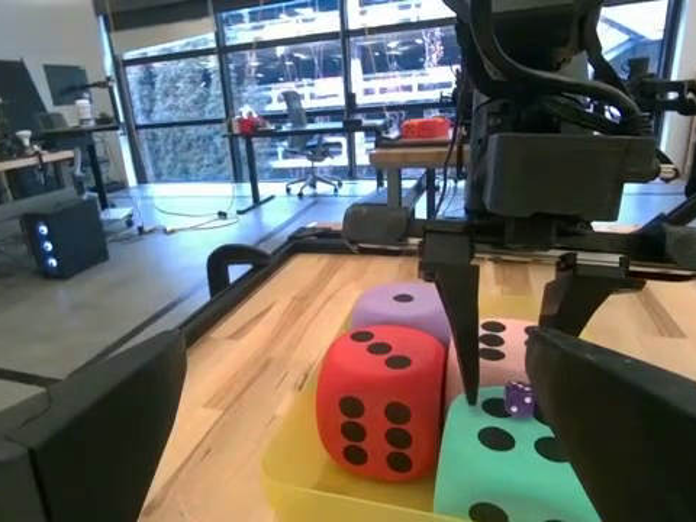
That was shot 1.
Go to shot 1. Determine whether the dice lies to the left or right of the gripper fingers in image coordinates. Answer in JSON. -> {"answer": "right"}
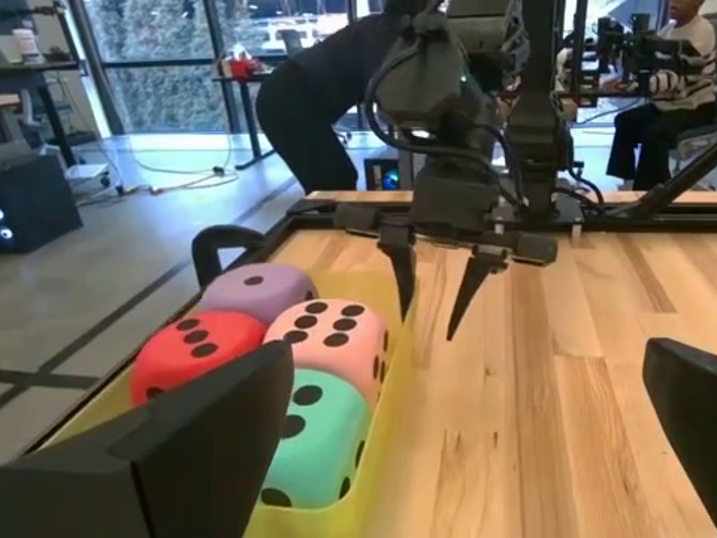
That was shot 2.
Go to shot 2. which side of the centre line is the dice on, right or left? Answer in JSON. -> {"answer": "left"}
